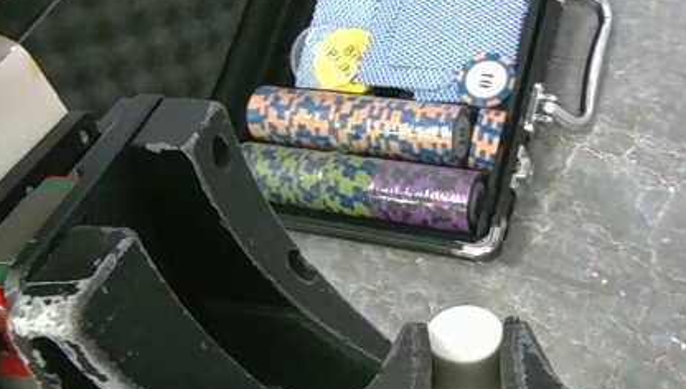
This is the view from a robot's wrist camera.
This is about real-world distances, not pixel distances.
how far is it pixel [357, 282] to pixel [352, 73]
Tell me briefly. Straight line: 5.8 inches.
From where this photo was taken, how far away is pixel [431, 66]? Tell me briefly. Approximately 19.2 inches.
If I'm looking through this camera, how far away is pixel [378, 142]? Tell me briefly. Estimated at 18.5 inches.
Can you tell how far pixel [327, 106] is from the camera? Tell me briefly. About 19.2 inches.
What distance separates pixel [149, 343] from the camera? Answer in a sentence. I'd say 4.7 inches.
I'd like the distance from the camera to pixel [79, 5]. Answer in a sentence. It's 19.4 inches away.
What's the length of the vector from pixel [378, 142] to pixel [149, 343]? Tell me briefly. About 14.1 inches.
